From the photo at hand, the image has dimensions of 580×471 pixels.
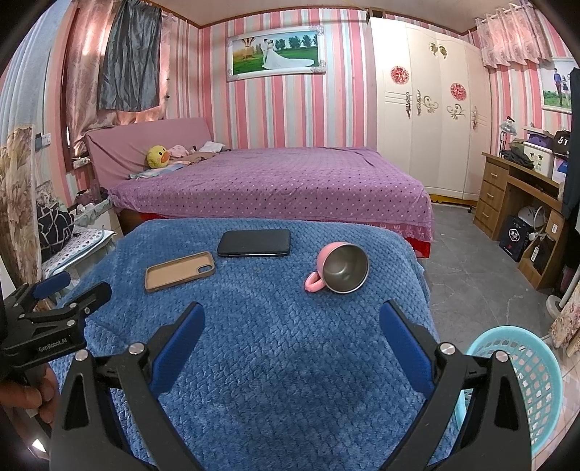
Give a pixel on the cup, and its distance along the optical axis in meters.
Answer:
[341, 268], 0.362 meters

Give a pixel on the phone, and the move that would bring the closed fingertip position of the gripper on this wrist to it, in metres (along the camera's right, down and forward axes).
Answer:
(255,243), offset (-0.077, -0.026, 0.340)

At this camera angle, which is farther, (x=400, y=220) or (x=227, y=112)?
(x=227, y=112)

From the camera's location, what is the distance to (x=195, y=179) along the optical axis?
1.236 meters

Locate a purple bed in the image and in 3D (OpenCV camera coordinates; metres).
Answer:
(276, 181), at (-0.074, -0.285, 1.102)

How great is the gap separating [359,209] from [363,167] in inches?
17.67

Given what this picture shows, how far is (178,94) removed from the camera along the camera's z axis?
7.059 ft

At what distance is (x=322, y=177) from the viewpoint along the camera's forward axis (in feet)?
3.579

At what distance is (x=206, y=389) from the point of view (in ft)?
0.668

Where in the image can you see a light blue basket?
(522, 384)

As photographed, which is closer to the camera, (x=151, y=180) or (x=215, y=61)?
(x=151, y=180)

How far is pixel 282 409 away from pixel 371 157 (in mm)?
1887

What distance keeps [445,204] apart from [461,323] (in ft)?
6.290

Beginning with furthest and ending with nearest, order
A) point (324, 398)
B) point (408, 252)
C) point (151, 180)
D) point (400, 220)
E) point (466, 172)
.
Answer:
1. point (466, 172)
2. point (151, 180)
3. point (400, 220)
4. point (408, 252)
5. point (324, 398)

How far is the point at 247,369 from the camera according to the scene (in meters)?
0.235

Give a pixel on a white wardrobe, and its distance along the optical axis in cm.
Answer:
[431,109], 176.6 cm

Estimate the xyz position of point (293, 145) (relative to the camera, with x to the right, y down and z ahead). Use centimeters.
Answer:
(3.5, -124.9, 281.9)

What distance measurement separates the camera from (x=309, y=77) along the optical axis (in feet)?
7.673

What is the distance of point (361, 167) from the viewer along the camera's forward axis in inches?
51.33

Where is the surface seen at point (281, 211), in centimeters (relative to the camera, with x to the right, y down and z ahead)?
(-4.5, -13.4, 111.0)

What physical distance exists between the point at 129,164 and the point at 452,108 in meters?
3.335

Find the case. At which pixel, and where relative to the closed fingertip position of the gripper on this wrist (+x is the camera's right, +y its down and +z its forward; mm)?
[179,271], offset (-225, 30, 280)

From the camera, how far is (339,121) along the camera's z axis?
2.571 m
